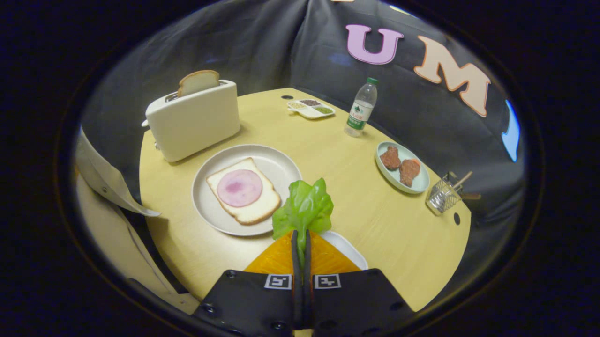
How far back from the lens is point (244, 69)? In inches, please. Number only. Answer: 24.6
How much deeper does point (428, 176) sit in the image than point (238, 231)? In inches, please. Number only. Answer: 5.6
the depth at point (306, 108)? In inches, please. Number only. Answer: 20.3
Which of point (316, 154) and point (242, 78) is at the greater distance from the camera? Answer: point (242, 78)
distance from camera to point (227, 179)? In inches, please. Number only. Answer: 10.0
